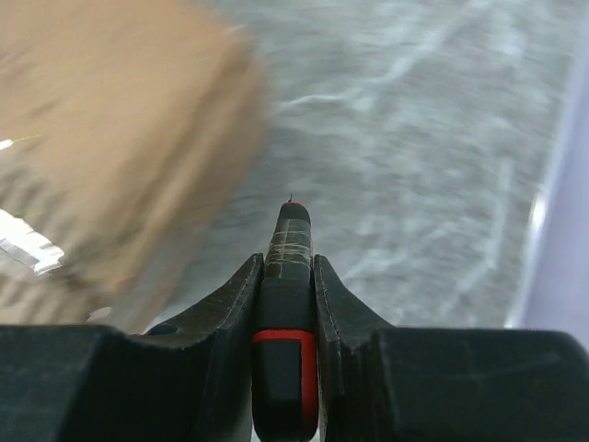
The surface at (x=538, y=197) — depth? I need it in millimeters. About 332 millimeters.
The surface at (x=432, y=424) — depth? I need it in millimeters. About 29 millimeters.
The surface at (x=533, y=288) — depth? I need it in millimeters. About 337 millimeters.
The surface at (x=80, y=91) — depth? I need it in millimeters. About 106 millimeters.
